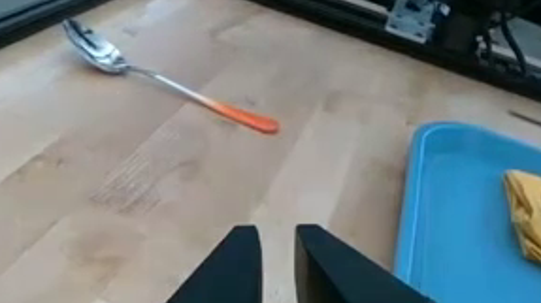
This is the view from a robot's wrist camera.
Please estimate how far the spot at pixel (129, 160) lies from the spot at pixel (25, 200). Use m.
Answer: They're about 0.08 m apart.
The spot at pixel (251, 157) or the spot at pixel (351, 53), farther from camera?
Answer: the spot at pixel (351, 53)
Which object, the spot at pixel (25, 200) or the spot at pixel (447, 74), has more distance to the camera?
Answer: I think the spot at pixel (447, 74).
Along the viewing direction, how far away is the spot at pixel (502, 196)? Use m.
Answer: 0.51 m or so.
depth from camera for the spot at pixel (304, 213)
Use m.
Answer: Around 0.41 m.
The spot at pixel (129, 160) is less than 0.92 m from camera, true?
Answer: yes
